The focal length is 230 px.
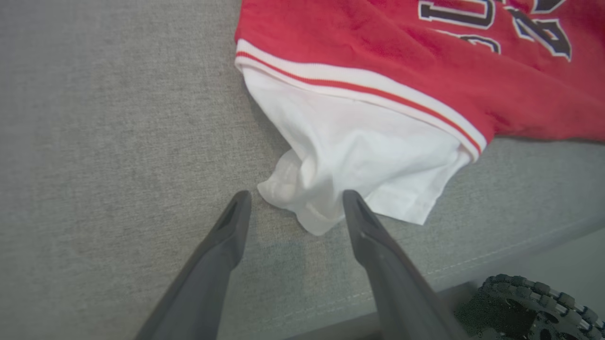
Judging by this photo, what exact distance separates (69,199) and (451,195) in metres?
0.218

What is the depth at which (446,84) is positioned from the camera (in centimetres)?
13.8

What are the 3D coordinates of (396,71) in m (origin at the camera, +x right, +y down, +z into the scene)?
(0.054, -0.064, 0.132)

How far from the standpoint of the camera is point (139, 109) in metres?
0.121

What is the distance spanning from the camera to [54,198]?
0.353 ft

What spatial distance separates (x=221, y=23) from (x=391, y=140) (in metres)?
0.123

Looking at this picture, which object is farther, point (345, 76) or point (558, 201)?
point (558, 201)

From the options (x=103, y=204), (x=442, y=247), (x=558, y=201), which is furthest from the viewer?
(x=558, y=201)

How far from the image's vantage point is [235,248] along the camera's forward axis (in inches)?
3.10

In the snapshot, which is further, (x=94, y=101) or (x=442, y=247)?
(x=442, y=247)

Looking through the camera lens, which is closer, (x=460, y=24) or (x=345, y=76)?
(x=345, y=76)

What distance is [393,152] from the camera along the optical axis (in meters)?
0.108

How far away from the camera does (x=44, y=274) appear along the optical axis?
10.4 centimetres

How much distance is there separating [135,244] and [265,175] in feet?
0.239

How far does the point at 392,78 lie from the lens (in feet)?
0.433

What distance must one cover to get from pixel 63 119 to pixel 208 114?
0.072 m

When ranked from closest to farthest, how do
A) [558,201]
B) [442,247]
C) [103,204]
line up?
[103,204], [442,247], [558,201]

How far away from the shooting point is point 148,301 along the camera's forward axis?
11.2 centimetres

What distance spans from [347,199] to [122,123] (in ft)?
0.395

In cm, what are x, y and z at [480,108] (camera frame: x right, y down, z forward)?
(11.1, -4.6, 14.0)

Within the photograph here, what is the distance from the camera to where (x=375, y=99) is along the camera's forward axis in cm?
12.7

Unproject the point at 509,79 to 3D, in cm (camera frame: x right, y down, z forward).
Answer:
(13.6, -6.7, 14.5)

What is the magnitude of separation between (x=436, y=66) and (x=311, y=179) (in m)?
0.116
